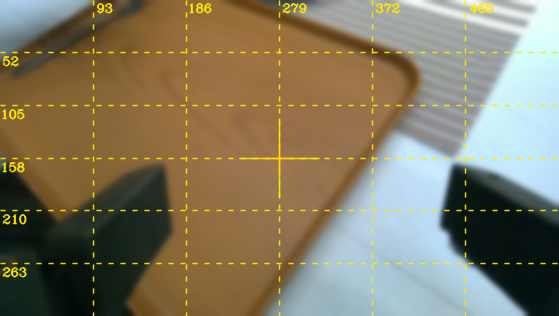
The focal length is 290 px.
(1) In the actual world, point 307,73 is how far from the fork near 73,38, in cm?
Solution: 27.8
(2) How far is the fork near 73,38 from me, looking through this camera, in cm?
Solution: 32.6
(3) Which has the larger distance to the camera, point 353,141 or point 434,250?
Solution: point 353,141
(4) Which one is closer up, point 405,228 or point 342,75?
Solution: point 405,228
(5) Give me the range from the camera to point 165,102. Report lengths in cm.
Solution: 25.7
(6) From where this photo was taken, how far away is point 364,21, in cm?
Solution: 28.4
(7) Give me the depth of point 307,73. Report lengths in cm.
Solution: 25.4
